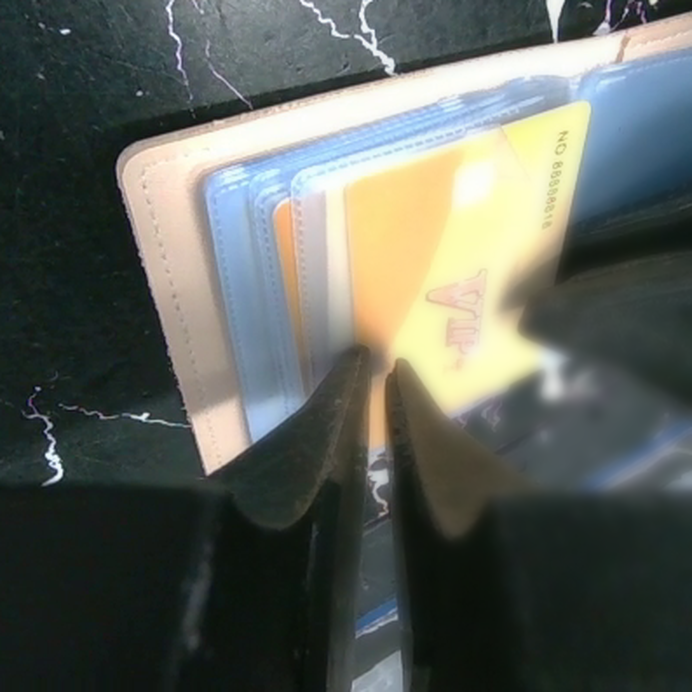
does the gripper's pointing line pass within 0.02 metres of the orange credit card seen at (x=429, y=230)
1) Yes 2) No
2) No
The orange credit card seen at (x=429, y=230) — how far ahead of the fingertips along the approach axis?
0.013 metres
